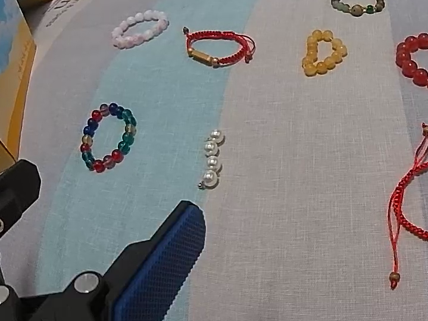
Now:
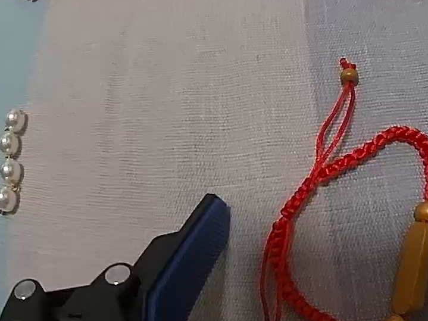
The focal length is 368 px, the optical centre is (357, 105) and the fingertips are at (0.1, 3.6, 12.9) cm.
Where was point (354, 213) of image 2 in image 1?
out of view
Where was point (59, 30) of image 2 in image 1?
[244, 90]
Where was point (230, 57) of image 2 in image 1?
[365, 118]
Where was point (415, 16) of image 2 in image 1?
out of view
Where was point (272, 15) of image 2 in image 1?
[386, 99]
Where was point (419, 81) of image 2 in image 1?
out of view
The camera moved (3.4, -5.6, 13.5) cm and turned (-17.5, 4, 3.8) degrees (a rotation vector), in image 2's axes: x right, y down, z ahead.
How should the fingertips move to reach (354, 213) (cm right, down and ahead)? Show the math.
Match in image 1: out of view, so can't triangulate
Depth by eye: about 11.3 cm
Right of the camera = (x - centre x) * depth / focal length = (354 - 357) * 11.3 / 368 = -0.1 cm
Down from the camera = (y - centre y) * depth / focal length = (213 - 105) * 11.3 / 368 = 3.3 cm
From the fingertips = (right, down, depth) - fingertips = (-0.1, 3.3, 11.3) - (0.1, 3.6, 12.9) = (-0.2, -0.3, -1.6) cm
Would the fingertips close on that exact spot? yes
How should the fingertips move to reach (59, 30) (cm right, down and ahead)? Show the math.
Match in image 1: (244, 90)
Lens distortion: too large to triangulate
Depth by eye: about 14.0 cm
Right of the camera: about -15.4 cm
Down from the camera: about -3.8 cm
From the fingertips = (right, down, depth) - fingertips = (-15.4, -3.8, 14.0) - (0.1, 3.6, 12.9) = (-15.5, -7.4, 1.1) cm
Would the fingertips close on that exact spot? no
